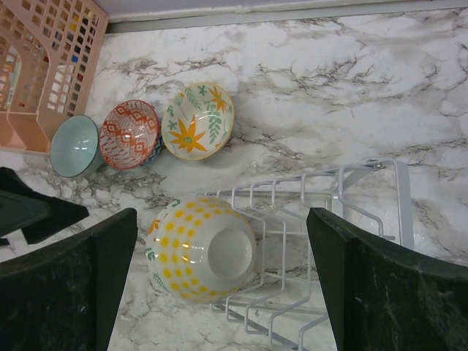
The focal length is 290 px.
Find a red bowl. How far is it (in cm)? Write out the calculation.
Position in the image: (129, 134)
Edge pixels: (112, 167), (145, 102)
Size in the image = √((145 − 112)² + (167 − 102)²) = 73 px
Physical size ≈ 11.8 cm
Depth = focal length × physical size / size in the image = 290 × 11.8 / 73 = 46.9 cm
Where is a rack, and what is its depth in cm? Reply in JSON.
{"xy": [283, 217], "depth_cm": 41.4}
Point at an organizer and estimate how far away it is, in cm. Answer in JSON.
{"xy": [51, 38], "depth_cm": 50.7}
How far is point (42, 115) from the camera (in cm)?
50.6
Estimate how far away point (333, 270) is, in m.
0.112
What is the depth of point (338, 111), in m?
0.414
